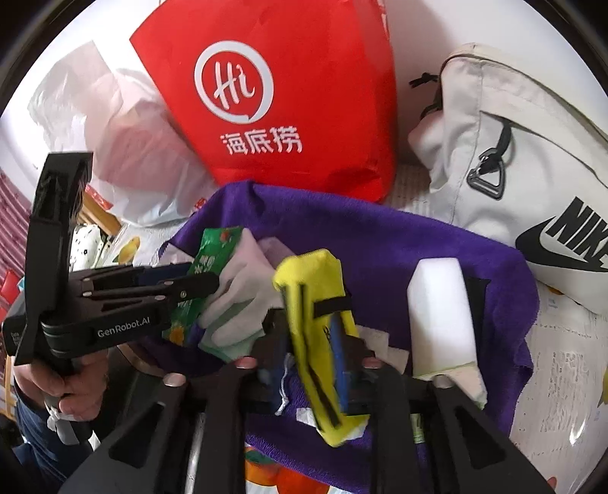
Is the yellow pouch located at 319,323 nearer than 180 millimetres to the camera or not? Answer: yep
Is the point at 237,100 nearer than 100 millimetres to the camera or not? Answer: nope
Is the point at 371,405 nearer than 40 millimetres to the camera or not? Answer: nope
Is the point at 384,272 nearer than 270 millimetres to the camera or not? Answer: yep
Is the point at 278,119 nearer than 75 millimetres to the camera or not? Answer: nope
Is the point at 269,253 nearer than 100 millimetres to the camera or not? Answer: nope
